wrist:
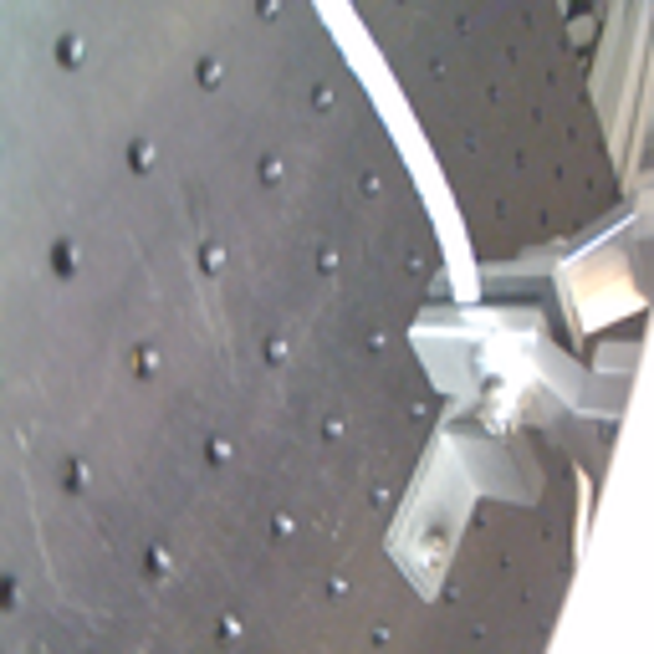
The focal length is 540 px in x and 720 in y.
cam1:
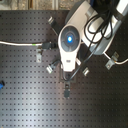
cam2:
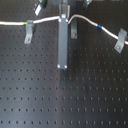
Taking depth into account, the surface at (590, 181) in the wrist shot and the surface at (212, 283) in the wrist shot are 0.218 m apart.
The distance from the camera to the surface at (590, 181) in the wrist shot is 0.260 m.
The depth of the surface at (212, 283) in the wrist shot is 0.129 m.
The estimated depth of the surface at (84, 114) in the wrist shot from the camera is 0.110 m.
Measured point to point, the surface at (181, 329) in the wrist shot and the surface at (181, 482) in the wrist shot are 0.027 m apart.
